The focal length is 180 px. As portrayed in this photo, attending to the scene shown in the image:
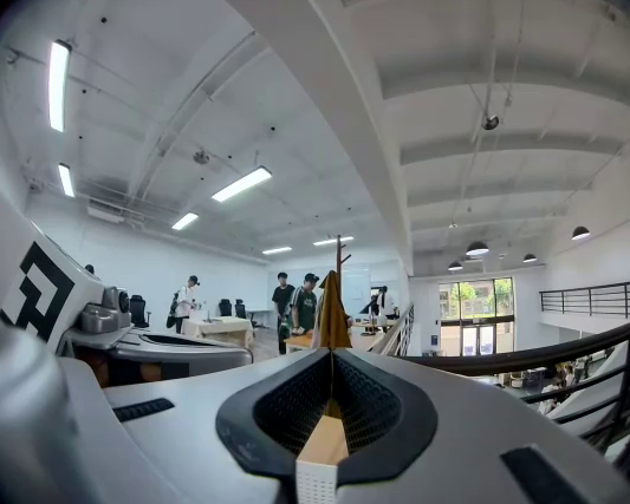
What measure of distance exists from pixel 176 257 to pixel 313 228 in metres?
4.216

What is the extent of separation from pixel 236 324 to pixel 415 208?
491.3 centimetres

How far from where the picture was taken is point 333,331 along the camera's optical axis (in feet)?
2.981

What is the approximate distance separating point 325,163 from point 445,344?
704.2cm

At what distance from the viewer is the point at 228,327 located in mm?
3292

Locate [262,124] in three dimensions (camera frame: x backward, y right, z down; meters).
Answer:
(-2.260, -0.776, -1.835)

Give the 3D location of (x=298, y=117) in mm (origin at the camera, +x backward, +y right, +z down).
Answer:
(-2159, -260, -1858)

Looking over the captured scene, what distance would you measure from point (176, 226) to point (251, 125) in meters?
2.858

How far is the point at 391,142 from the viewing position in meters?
2.362

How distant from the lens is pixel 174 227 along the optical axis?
11.907 feet

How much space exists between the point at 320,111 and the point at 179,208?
5.341 m

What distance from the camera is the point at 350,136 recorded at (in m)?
0.863

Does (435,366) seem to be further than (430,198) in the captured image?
No

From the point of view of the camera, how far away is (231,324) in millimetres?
3347

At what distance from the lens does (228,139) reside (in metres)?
2.475

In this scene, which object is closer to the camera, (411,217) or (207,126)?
(207,126)

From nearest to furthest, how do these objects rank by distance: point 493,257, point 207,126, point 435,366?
point 435,366
point 207,126
point 493,257

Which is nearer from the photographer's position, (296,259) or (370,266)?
(370,266)

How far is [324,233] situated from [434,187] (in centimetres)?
351.9

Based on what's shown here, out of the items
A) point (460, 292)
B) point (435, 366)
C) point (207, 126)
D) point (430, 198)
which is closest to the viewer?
point (435, 366)

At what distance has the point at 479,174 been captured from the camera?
269.8cm

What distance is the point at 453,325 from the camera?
504.8 centimetres

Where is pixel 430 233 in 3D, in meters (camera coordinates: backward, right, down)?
(-5.001, 3.680, -0.644)
